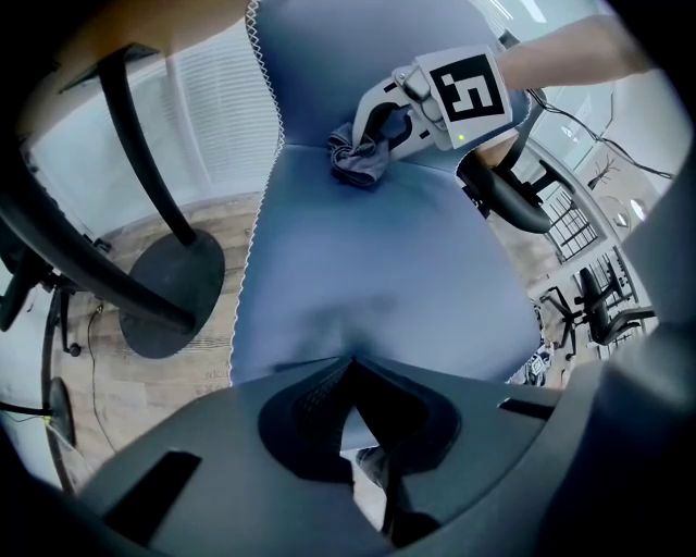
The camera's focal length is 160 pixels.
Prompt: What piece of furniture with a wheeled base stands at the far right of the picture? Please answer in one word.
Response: Chair

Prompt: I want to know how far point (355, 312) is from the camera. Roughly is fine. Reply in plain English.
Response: 5 inches.

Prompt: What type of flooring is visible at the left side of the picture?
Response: Light wood-look flooring

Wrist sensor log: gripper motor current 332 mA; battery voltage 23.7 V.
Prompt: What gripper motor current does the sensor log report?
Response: 332 mA

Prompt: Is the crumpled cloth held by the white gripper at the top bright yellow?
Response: No, it is dark greyish-blue.

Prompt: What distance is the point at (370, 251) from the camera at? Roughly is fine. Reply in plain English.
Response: Roughly 6 inches from the viewpoint.

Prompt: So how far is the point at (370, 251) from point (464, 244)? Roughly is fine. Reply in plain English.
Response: Looks like 6 inches.

